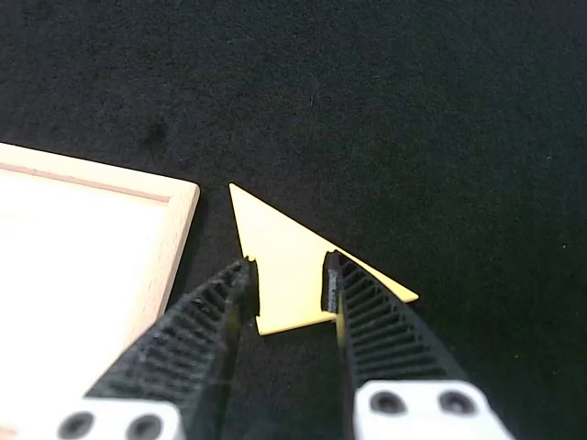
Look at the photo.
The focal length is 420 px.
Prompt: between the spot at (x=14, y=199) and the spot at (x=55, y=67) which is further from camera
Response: The spot at (x=55, y=67).

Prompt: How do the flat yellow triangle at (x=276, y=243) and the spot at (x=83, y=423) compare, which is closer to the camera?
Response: The spot at (x=83, y=423).

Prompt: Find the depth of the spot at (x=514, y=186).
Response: ~0.208 metres.

